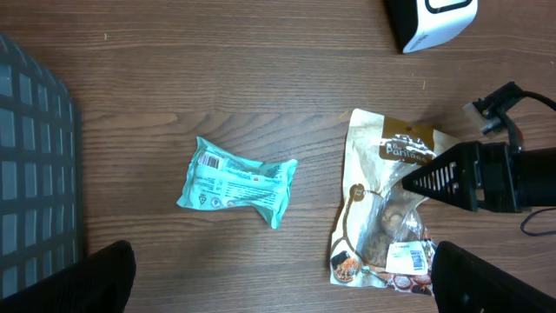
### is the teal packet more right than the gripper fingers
Nope

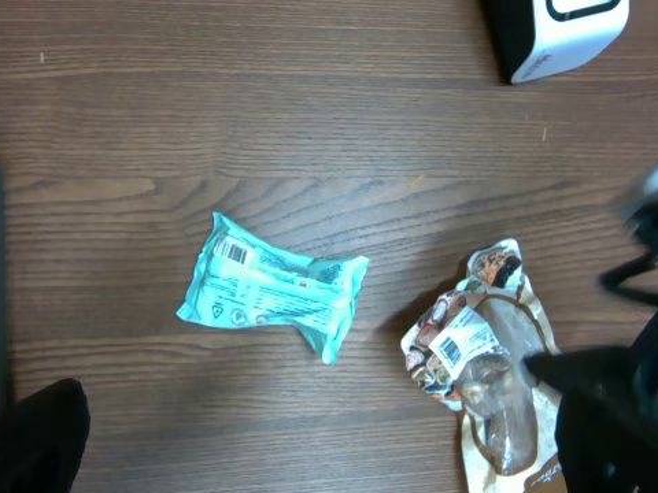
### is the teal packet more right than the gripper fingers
Nope

